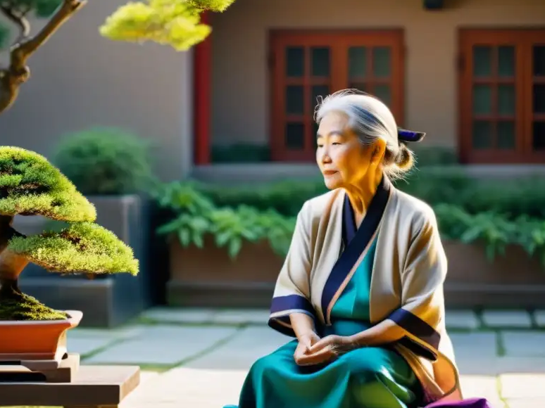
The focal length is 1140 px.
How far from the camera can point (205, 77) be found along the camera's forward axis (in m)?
10.6

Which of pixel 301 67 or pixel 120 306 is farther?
pixel 301 67

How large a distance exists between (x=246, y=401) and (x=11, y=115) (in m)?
6.35

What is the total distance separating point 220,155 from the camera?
11.4 meters

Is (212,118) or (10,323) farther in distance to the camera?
(212,118)

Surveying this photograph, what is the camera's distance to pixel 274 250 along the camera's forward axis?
9694 millimetres

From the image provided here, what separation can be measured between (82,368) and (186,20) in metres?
2.71

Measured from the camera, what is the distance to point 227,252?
985 cm

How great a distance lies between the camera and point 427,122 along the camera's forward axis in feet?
37.0

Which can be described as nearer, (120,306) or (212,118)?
(120,306)

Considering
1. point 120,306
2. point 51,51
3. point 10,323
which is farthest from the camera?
point 51,51

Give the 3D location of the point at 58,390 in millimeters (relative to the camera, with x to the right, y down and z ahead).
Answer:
(-841, 731, 4474)

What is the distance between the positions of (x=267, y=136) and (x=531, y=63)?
265 centimetres

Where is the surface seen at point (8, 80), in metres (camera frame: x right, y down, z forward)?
(-1.44, -0.67, 6.23)

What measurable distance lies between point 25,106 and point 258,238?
2.60 meters

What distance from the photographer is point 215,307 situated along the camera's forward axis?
981 centimetres

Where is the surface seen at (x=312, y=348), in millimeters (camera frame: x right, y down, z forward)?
(160, 584, 4605)

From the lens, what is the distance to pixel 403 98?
441 inches

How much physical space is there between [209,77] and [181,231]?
6.49 feet

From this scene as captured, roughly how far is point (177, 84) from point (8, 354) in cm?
610

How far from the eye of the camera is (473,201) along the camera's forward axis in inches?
390

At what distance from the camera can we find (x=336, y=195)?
196 inches

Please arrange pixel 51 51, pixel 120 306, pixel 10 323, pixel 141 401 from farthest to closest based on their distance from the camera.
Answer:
1. pixel 51 51
2. pixel 120 306
3. pixel 141 401
4. pixel 10 323
